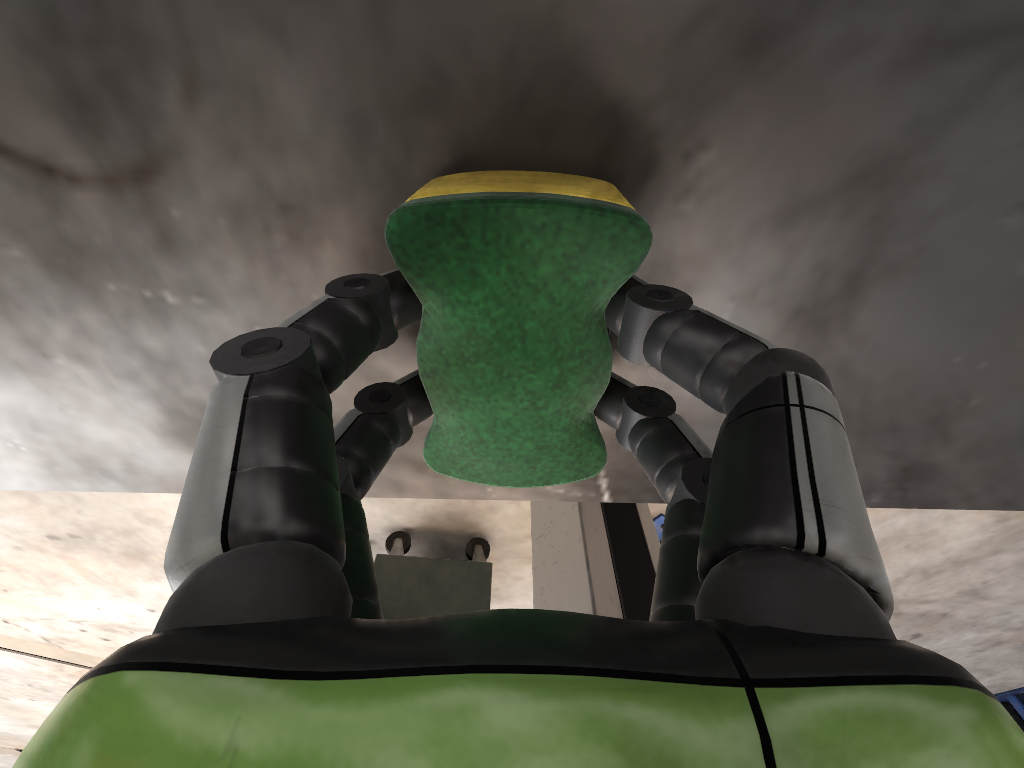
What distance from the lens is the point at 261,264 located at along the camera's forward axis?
13.2 centimetres

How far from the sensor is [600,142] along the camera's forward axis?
110mm

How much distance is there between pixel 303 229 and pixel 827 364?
19.0 centimetres

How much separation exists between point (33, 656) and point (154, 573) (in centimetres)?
160.8

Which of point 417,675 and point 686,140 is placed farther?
point 686,140

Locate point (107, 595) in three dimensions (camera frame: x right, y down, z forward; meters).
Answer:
(-2.022, 1.057, 2.015)

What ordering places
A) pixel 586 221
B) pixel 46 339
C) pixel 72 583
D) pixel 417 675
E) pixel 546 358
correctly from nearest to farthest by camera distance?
pixel 417 675 → pixel 586 221 → pixel 546 358 → pixel 46 339 → pixel 72 583

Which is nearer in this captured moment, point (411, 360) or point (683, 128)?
point (683, 128)

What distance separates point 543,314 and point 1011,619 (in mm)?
3389

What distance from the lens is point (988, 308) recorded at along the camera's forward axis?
0.451ft

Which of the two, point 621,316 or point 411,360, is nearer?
point 621,316

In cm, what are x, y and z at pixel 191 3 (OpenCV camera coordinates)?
(-7.5, -8.9, 9.5)

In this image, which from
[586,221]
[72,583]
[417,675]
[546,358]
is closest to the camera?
[417,675]

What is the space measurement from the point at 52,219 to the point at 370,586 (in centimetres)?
15.2

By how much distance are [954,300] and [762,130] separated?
95mm

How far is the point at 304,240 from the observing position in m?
0.127

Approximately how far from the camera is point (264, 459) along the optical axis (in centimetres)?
5.4

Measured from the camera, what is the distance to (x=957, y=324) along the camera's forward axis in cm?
14.1

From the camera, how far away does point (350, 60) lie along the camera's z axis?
10.1 centimetres

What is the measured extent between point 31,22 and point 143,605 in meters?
2.928

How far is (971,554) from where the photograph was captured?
5.569 feet

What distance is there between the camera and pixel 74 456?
18.7 cm

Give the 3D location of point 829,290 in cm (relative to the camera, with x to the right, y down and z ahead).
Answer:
(10.6, -3.1, 13.4)
